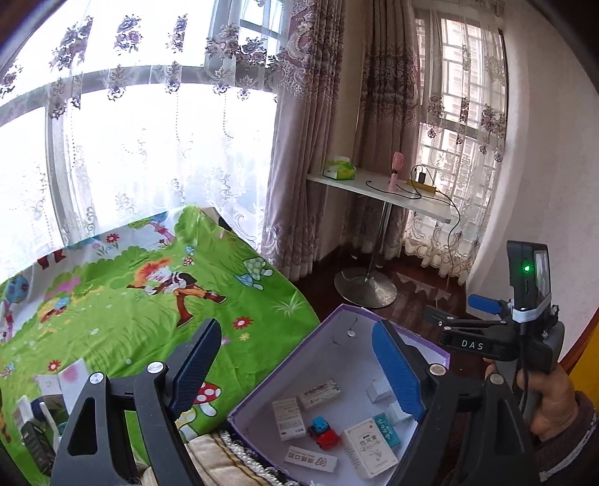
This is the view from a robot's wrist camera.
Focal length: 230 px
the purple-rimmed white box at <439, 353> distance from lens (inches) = 13
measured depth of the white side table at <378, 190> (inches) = 37
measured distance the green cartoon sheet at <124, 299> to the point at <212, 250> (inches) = 9
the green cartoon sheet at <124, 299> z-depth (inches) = 15
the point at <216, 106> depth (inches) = 28
